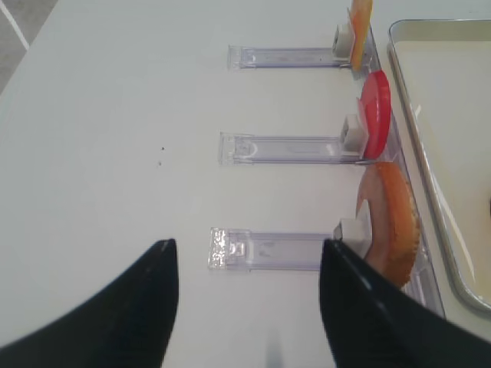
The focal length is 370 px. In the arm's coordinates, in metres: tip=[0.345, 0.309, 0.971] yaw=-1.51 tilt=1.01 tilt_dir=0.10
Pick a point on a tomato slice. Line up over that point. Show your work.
Tomato slice: at (376, 115)
Where the gripper would land: (265, 362)
Error right in the image ≈ 0.107 m
Error up in the image ≈ 0.184 m
Image right, in the arm's axes = (cos(yaw), sin(yaw)) = (cos(-1.51), sin(-1.51)) = (0.061, -0.998)
Image up, in the arm's axes = (-sin(yaw), cos(yaw)) = (0.998, 0.061)
Move = error right × image right + error up × image up = 0.107 × (0.061, -0.998) + 0.184 × (0.998, 0.061) = (0.190, -0.096) m
New position = tip + move = (0.345, 0.309) + (0.190, -0.096) = (0.535, 0.213) m
Length of the move = √(0.190² + (-0.096)²) = 0.213 m
Lined up already (within 0.02 m)? 0.213 ≥ 0.02, so no
